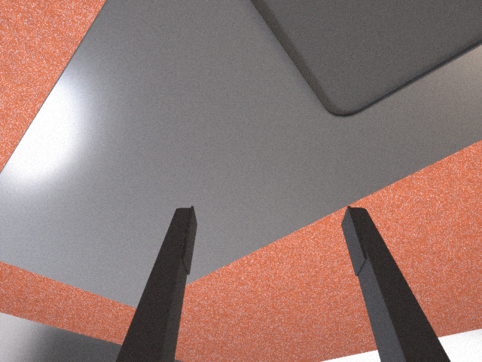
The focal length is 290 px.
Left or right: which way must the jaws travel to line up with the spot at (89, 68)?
Left.
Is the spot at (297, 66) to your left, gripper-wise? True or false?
False.
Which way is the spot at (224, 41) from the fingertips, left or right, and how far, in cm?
Probably 4.0cm to the left.
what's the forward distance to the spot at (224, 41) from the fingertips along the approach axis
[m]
It's 0.291m.
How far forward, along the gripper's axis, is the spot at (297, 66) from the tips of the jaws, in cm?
About 28.8cm along the axis.
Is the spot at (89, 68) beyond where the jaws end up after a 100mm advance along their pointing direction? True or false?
True.
